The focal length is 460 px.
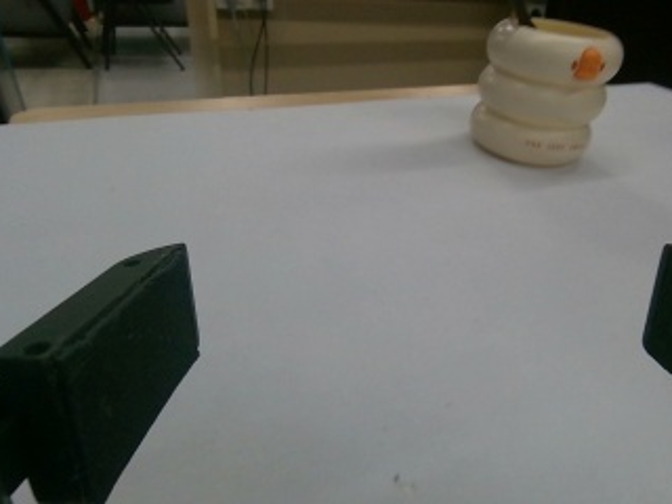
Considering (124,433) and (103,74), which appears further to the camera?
(103,74)

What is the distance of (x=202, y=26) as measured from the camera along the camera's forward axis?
1.688m

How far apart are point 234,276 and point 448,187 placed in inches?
6.85

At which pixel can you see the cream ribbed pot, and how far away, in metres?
(549, 93), 0.330 metres

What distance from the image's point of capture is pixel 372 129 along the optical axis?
41.9cm

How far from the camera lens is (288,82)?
5.321 ft

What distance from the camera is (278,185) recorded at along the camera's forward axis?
0.317 m

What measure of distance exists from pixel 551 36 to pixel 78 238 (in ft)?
1.093

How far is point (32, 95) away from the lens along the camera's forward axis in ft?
8.081

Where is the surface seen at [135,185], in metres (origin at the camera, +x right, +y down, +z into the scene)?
(-0.129, -0.043, 0.306)

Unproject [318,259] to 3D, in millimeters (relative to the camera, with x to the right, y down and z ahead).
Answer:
(-9, 4, 249)

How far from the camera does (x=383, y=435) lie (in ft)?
0.532

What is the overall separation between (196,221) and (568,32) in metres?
0.338

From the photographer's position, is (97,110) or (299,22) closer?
(97,110)

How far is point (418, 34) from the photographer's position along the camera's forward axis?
167.7 cm

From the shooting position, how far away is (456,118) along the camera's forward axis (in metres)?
0.454

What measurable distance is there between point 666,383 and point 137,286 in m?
0.213

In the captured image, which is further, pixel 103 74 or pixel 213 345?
pixel 103 74
